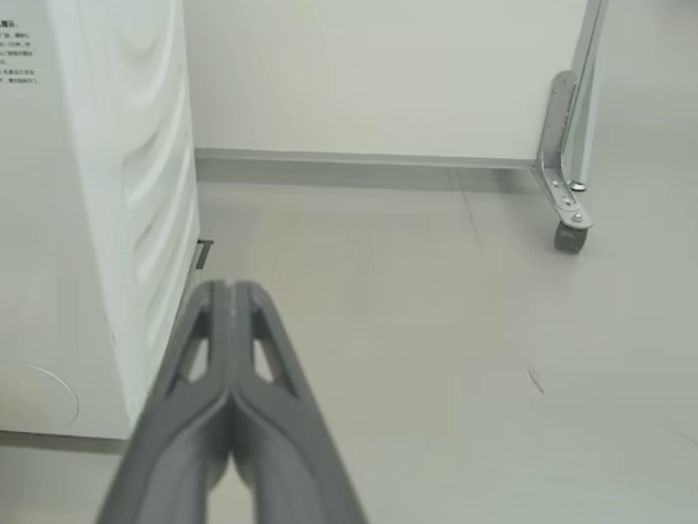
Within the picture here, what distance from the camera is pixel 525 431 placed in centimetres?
75.6

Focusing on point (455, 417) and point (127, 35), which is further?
point (455, 417)

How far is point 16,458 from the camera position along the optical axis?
63.1 cm

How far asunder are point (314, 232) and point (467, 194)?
11.87 inches

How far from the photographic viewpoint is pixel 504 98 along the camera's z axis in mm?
1083

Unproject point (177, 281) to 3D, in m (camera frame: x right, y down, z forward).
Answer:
(-0.230, 0.025, 0.841)

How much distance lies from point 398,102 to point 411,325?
38.3 centimetres

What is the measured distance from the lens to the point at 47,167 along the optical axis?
457 mm

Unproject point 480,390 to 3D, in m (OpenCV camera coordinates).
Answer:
(0.152, 0.153, 0.805)

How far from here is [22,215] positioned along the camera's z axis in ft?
1.567

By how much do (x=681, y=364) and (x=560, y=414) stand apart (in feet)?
0.646

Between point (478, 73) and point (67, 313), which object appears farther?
point (478, 73)

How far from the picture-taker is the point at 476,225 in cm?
111.6

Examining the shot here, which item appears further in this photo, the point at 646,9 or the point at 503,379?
the point at 646,9

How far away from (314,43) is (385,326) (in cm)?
45.1

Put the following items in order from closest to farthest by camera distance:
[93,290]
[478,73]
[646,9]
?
1. [93,290]
2. [478,73]
3. [646,9]

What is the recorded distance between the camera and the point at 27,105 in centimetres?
42.9

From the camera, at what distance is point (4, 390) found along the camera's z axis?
58.8 centimetres

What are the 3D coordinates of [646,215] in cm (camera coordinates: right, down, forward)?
(47.8, -7.4, 117.6)

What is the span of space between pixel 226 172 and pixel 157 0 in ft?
1.829

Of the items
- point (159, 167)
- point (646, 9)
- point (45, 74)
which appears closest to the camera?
point (45, 74)

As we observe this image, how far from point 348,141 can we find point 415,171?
19.8cm

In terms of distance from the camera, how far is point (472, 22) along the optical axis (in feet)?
3.304
